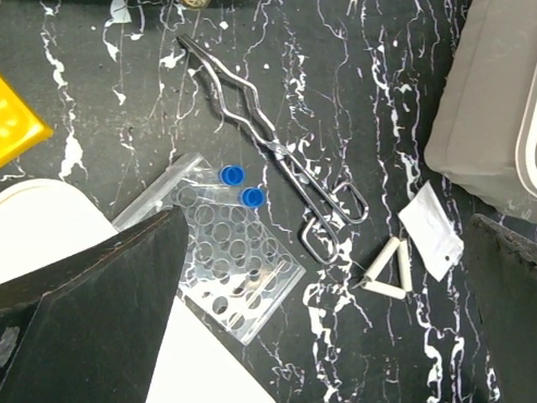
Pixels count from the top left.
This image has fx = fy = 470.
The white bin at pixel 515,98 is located 32.5 centimeters from the end effector's fingertips.
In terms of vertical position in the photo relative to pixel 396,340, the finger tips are further up.
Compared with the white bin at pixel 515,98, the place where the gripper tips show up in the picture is lower.
